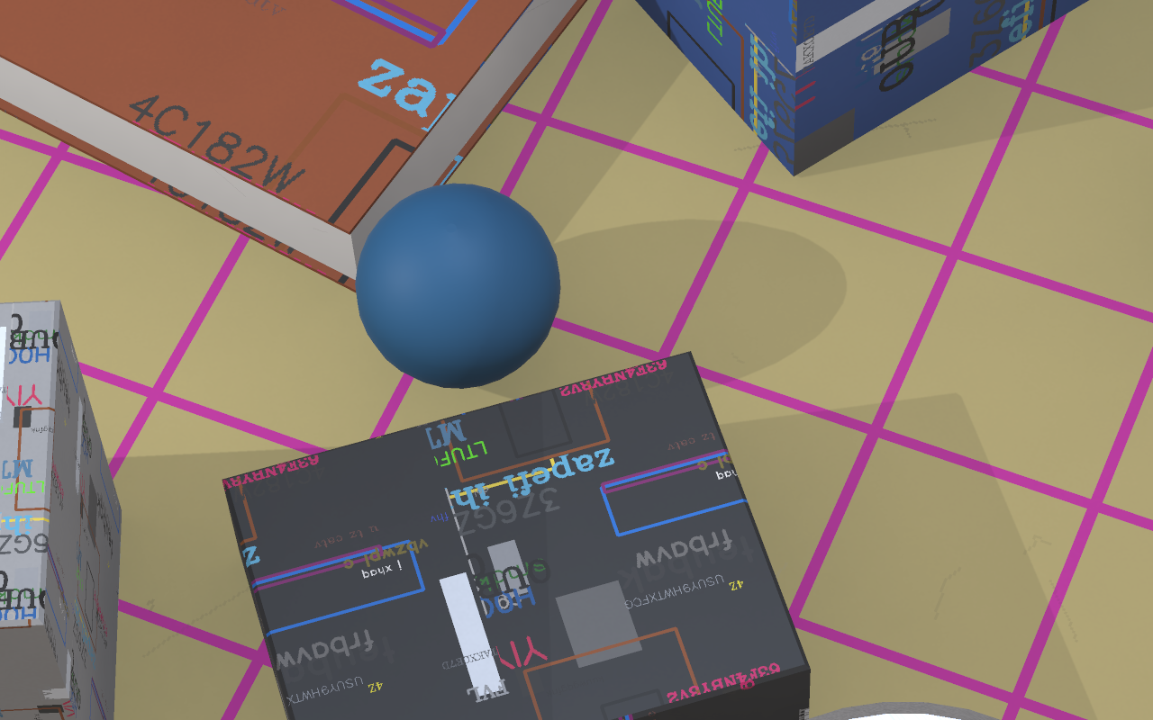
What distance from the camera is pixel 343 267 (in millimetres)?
724

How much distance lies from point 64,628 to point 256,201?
0.426 ft

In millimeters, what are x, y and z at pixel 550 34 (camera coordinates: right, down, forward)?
(-5, -68, 756)

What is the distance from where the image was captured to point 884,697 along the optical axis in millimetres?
672

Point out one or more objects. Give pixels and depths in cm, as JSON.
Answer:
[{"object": "ball", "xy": [458, 285], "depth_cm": 68.1}]

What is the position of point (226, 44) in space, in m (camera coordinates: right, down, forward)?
(-0.071, -0.064, 0.731)

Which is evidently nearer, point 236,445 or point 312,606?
point 312,606

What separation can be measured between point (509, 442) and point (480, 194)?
0.171 ft

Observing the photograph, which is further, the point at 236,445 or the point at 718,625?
the point at 236,445

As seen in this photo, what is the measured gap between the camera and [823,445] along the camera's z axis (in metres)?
0.702

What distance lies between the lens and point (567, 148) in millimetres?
742

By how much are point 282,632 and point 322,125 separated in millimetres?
118

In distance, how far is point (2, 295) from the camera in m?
0.728

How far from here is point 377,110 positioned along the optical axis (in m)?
0.721

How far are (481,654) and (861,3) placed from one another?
0.498 feet

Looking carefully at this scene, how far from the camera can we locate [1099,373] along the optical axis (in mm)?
708

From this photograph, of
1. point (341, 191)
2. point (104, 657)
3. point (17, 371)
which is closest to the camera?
point (17, 371)

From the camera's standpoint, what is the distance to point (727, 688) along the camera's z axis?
64.2cm
